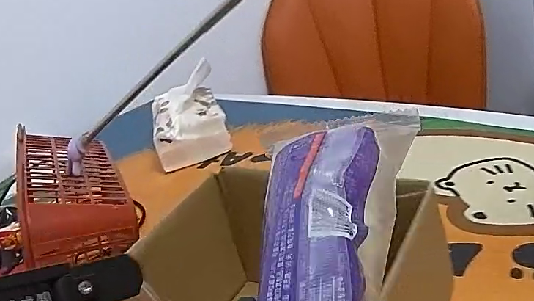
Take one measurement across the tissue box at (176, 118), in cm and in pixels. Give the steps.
True span ≈ 8.7 cm
Edge pixels: (152, 127), (219, 105)
Span in pixels = √((219 − 152)² + (127 − 105)²) = 71 px
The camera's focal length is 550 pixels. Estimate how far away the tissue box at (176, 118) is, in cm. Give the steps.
Depth = focal length × true span ÷ span in pixels = 550 × 8.7 ÷ 71 = 67.4 cm
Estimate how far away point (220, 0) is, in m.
1.061
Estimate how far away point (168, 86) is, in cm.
99.5
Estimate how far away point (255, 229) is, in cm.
38.2
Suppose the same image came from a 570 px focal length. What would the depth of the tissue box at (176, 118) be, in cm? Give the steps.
Depth = focal length × true span ÷ span in pixels = 570 × 8.7 ÷ 71 = 69.8 cm
